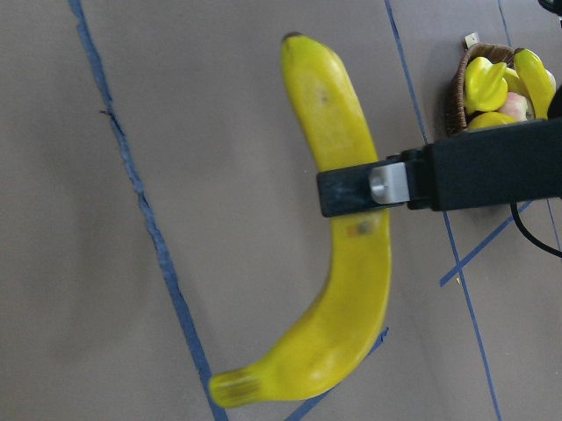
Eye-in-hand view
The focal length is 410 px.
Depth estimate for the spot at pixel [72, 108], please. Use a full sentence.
The spot at pixel [72, 108] is at a depth of 27.0 cm.
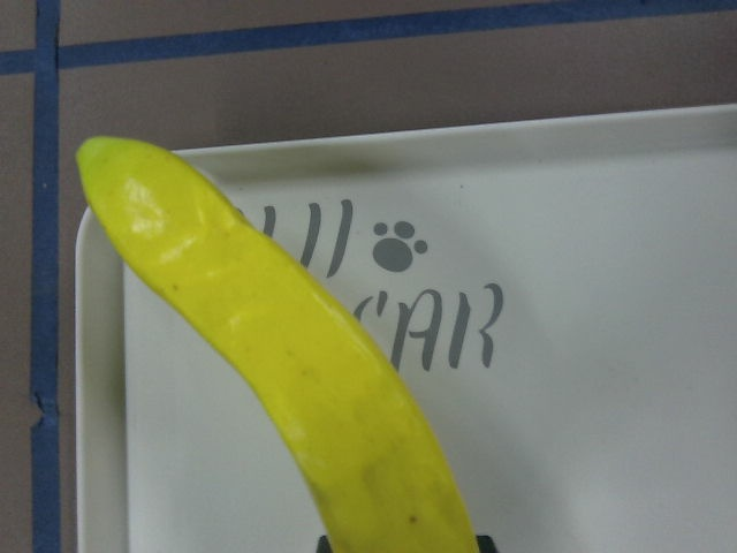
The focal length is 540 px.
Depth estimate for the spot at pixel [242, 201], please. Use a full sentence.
The spot at pixel [242, 201] is at a depth of 19.7 cm.
